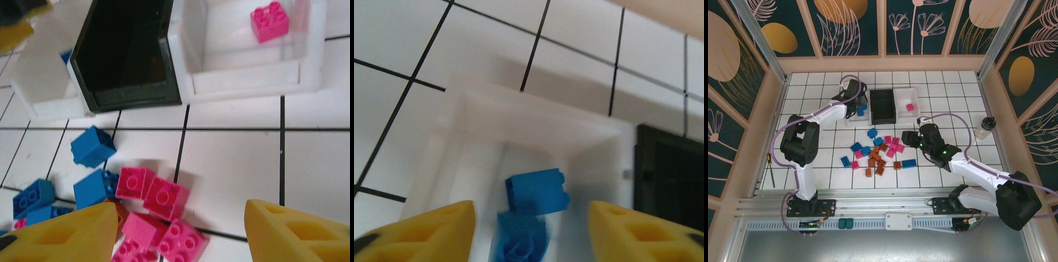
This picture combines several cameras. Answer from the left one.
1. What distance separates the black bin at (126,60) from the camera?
31.9 cm.
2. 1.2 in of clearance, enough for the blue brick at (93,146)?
No.
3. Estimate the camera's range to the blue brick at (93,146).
About 24.8 cm.
